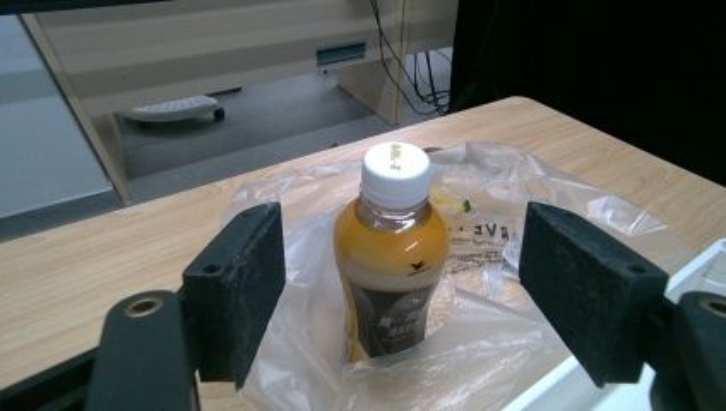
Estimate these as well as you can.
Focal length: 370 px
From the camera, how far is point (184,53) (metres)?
1.20
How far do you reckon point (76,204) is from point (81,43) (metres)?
0.55
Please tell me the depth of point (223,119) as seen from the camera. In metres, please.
1.83
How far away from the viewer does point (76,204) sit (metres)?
1.28
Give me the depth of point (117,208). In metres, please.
1.30
